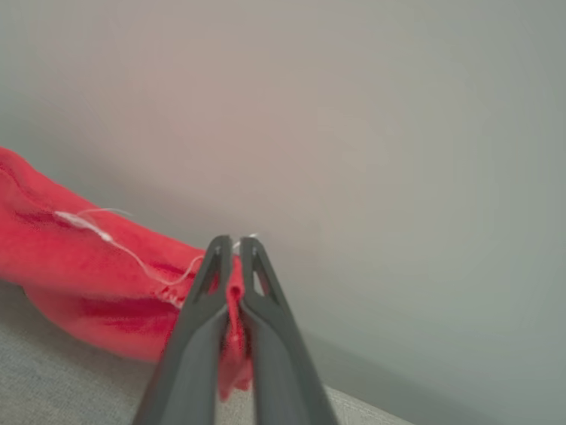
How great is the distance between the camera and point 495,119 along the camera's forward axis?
0.239 meters

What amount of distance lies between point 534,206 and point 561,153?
36mm

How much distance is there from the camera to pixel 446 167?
260 millimetres

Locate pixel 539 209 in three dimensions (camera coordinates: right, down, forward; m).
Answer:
(0.161, -0.002, 0.261)

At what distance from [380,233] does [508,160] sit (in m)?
0.094

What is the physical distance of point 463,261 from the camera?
0.298 metres

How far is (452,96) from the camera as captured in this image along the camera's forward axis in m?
0.240

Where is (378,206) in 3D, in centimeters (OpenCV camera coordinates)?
(6.9, -0.4, 28.8)

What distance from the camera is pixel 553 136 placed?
0.777 ft

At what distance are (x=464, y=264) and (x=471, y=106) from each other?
0.390ft

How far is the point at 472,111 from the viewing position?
240mm

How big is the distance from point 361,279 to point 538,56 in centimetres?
19.4

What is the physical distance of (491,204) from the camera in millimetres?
266

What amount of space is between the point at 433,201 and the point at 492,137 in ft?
0.176

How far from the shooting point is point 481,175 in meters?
0.258

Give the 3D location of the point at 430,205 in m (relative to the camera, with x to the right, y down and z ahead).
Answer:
(0.101, -0.005, 0.277)

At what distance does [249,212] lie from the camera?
32.6 cm

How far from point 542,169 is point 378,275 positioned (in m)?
0.134
